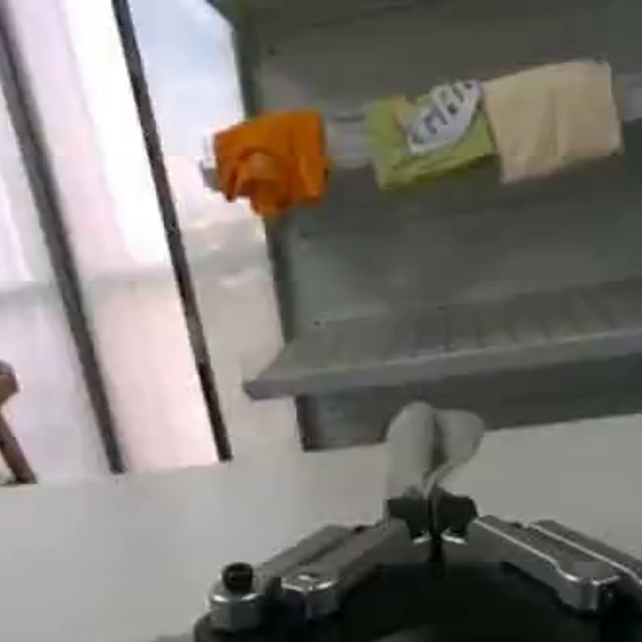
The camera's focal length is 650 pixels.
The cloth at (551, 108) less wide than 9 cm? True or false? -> False
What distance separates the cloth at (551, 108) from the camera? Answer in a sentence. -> The z-distance from the camera to the cloth at (551, 108) is 984 mm.
